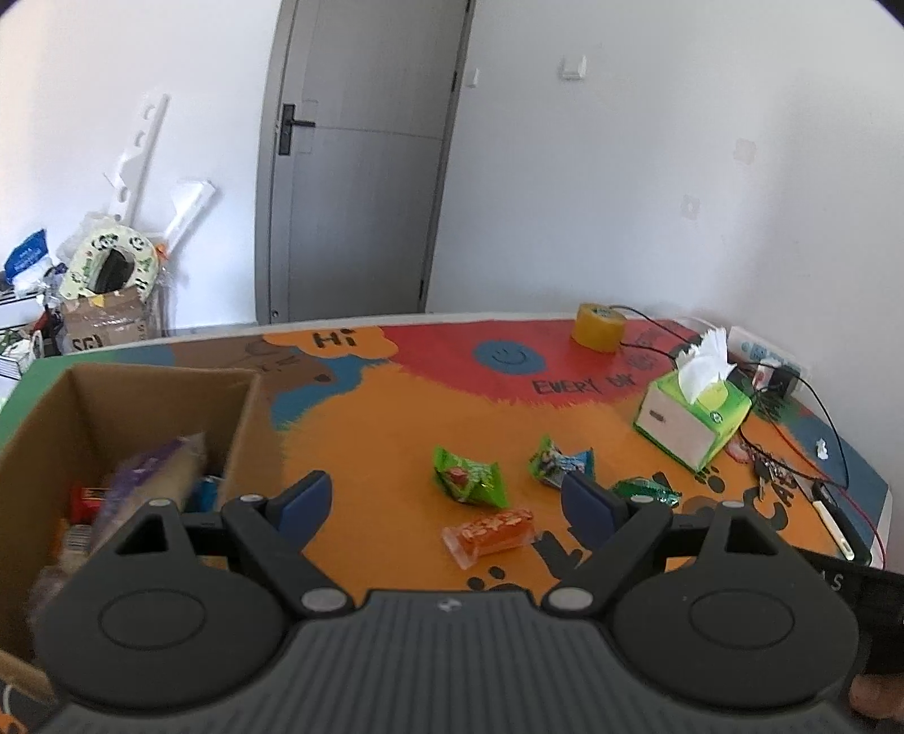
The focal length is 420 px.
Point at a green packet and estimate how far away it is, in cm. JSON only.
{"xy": [469, 477], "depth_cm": 30.1}
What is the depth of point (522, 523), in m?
0.270
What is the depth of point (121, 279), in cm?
121.2
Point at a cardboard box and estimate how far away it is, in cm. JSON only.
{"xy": [140, 396], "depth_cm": 22.2}
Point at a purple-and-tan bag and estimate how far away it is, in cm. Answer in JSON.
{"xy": [152, 480], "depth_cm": 18.4}
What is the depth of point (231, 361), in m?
0.427
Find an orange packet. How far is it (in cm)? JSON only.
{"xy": [492, 534], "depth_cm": 26.1}
